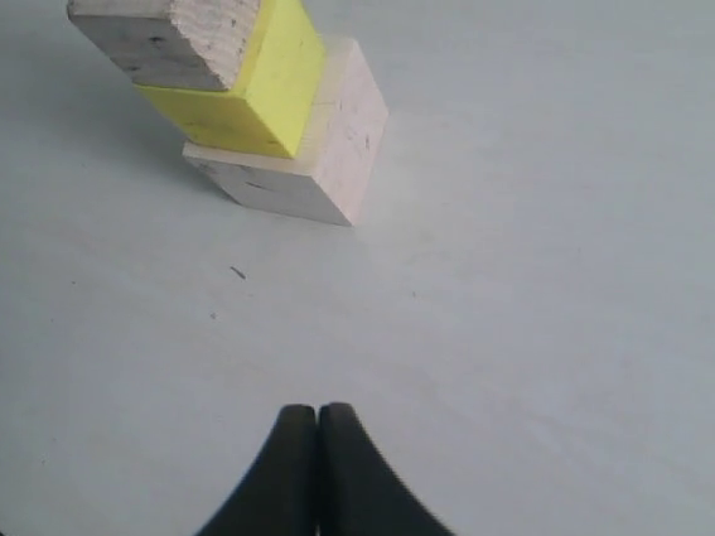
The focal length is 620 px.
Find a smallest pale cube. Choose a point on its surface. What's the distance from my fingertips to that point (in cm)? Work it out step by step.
Where the fingertips would meet: pixel (318, 451), depth ≈ 12.0 cm
Smallest pale cube: pixel (320, 186), depth ≈ 32.2 cm
Forward = object depth - fingertip depth = 32.2 - 12.0 = 20.2 cm
Right of the fingertips ≈ 0.4 cm
Down from the fingertips ≈ -8.1 cm
Distance = √(forward² + right² + down²) = √(20.2² + 0.4² + (-8.1)²) = 21.8 cm
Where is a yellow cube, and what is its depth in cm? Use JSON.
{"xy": [259, 116], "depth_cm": 27.6}
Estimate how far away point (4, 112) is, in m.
0.518
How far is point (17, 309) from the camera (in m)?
0.460
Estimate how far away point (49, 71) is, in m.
0.512
